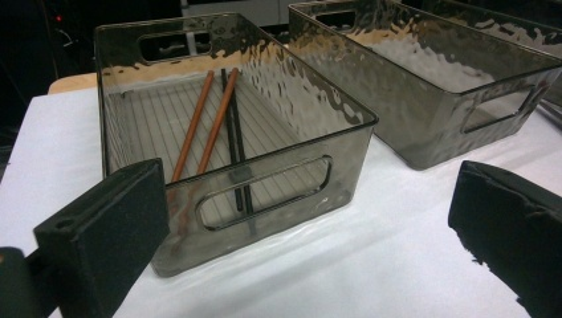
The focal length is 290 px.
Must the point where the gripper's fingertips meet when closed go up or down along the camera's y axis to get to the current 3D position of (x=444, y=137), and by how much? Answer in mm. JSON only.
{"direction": "up", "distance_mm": 26}

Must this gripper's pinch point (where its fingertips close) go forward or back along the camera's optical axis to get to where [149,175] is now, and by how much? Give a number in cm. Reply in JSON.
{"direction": "back", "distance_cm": 3.9}

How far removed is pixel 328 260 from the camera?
189 mm

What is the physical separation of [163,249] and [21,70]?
1.312 metres

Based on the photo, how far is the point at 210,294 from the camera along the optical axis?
0.560ft

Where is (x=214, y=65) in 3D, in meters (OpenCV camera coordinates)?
(-0.087, -0.122, 0.372)

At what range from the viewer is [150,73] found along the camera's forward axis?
344 mm

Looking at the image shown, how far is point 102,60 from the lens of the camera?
25.5cm

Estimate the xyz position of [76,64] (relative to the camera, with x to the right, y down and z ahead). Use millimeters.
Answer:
(-934, -435, 1300)

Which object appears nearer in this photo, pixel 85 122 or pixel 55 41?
pixel 85 122

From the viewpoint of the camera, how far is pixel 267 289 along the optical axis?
0.570 feet

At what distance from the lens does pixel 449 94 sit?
205 mm

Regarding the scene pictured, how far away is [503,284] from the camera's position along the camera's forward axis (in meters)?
0.180

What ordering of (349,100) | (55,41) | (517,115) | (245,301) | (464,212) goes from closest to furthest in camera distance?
1. (464,212)
2. (245,301)
3. (349,100)
4. (517,115)
5. (55,41)

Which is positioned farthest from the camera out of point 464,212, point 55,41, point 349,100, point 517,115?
point 55,41

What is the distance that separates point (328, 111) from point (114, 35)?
246 mm

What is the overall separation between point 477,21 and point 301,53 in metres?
0.247

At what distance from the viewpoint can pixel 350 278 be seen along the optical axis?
7.09 inches

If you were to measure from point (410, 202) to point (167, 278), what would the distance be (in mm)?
184

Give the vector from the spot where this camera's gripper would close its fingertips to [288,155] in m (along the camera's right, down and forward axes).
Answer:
(-0.006, -0.009, 0.042)

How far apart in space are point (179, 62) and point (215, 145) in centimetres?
14.9

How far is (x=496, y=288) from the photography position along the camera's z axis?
0.583ft

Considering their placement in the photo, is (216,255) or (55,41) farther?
(55,41)

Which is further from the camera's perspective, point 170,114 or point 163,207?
point 170,114

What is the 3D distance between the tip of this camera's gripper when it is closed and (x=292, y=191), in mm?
120

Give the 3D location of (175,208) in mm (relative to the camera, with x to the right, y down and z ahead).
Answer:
(-52, 24, 143)

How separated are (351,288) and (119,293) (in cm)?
14.7
